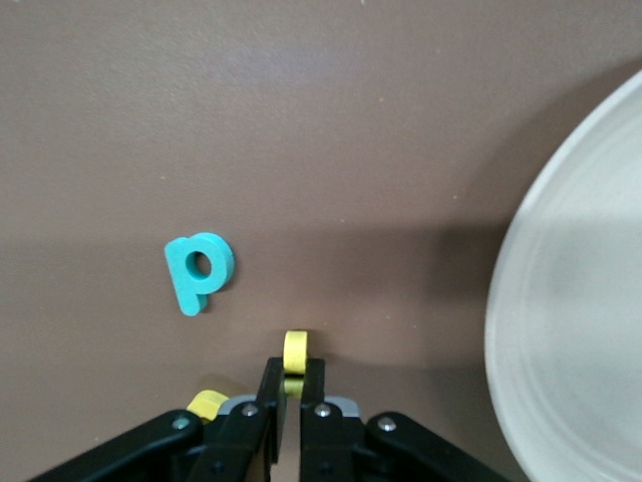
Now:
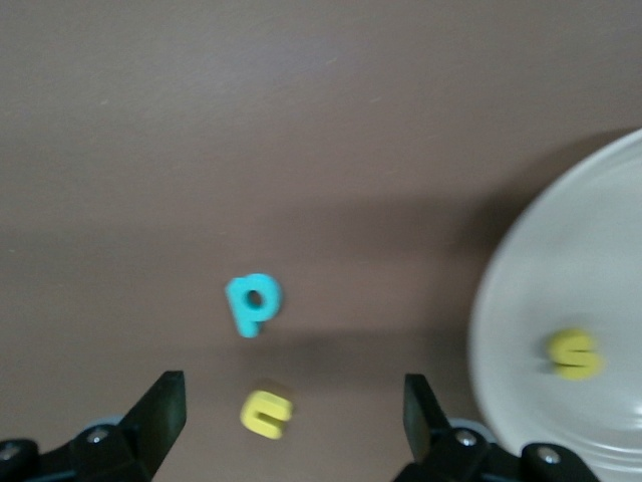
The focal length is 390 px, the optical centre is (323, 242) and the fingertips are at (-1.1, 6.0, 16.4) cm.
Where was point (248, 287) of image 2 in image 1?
[193, 247]
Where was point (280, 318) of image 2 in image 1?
[231, 293]
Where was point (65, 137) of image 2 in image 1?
out of view
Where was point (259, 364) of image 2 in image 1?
[204, 353]
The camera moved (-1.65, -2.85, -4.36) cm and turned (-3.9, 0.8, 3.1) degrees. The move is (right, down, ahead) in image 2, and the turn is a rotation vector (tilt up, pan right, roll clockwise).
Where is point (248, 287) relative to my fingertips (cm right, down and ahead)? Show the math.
In image 1: (193, 247)
Lens distortion: small
Corrected for the turn = (193, 247) rotated by (3.9, -0.8, -3.1) degrees = (187, 228)
Parallax in x = 187 - 248 = -61 px
Pixels from centre = 187 - 323 = -136 px
Depth = (focal length * move right - pixels from centre * move ahead) / parallax = (390 * (-1.65) - (-136) * (-4.36)) / (-61) = (-643.5 - 592.96) / (-61) = -1236.46 / (-61) = 20.3 cm
Right of the camera = (x - centre x) * depth / focal length = (248 - 323) * 20.3 / 390 = -3.9 cm
Down from the camera = (y - centre y) * depth / focal length = (287 - 242) * 20.3 / 390 = 2.3 cm
From the fingertips = (right, down, depth) - fingertips = (-3.9, 2.3, 20.3) - (-1.1, 6.0, 16.4) = (-2.8, -3.7, 3.9) cm
Between the fingers? no
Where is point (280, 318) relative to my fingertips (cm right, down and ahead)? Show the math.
In image 1: (231, 293)
Lens distortion: small
Corrected for the turn = (231, 293) rotated by (3.9, -0.8, -3.1) degrees = (228, 271)
Parallax in x = 228 - 280 = -52 px
Pixels from centre = 228 - 323 = -95 px
Depth = (focal length * move right - pixels from centre * move ahead) / parallax = (390 * (-1.65) - (-95) * (-4.36)) / (-52) = (-643.5 - 414.2) / (-52) = -1057.7 / (-52) = 20.3 cm
Right of the camera = (x - centre x) * depth / focal length = (280 - 323) * 20.3 / 390 = -2.2 cm
Down from the camera = (y - centre y) * depth / focal length = (318 - 242) * 20.3 / 390 = 4.0 cm
From the fingertips = (right, down, depth) - fingertips = (-2.2, 4.0, 20.3) - (-1.1, 6.0, 16.4) = (-1.1, -2.0, 3.9) cm
Between the fingers? no
